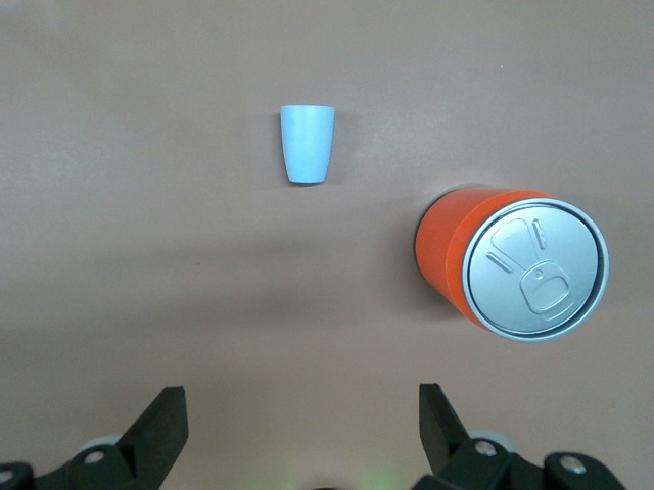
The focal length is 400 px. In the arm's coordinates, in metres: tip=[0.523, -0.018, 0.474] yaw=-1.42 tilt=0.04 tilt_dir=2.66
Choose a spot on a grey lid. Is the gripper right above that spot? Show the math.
Grey lid: pixel (511, 265)
Spot straight below the gripper: (327, 240)
Offset right in the image ~ 0.209 m
Offset up in the image ~ -0.004 m
Image right, in the arm's axes = (cos(yaw), sin(yaw)) = (cos(-1.42), sin(-1.42)) = (0.150, -0.989)
Image up, in the arm's axes = (-sin(yaw), cos(yaw)) = (0.989, 0.150)
Move = offset right * image right + offset up * image up = 0.209 * (0.150, -0.989) + (-0.004) * (0.989, 0.150) = (0.027, -0.207) m
New position = tip + move = (0.523, -0.018) + (0.027, -0.207) = (0.550, -0.225) m
Length of the move = sqrt(0.027**2 + (-0.207)**2) = 0.209 m
Lined up (within 0.02 m)? 0.209 >= 0.02, so no
